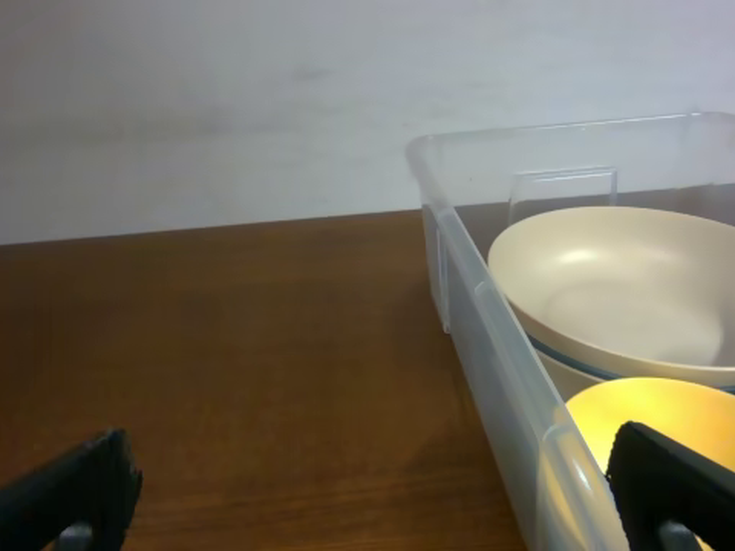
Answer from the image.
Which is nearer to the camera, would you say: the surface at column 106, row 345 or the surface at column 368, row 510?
surface at column 368, row 510
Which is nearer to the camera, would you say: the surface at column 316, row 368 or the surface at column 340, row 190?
surface at column 316, row 368
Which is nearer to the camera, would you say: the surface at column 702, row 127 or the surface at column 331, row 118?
surface at column 702, row 127
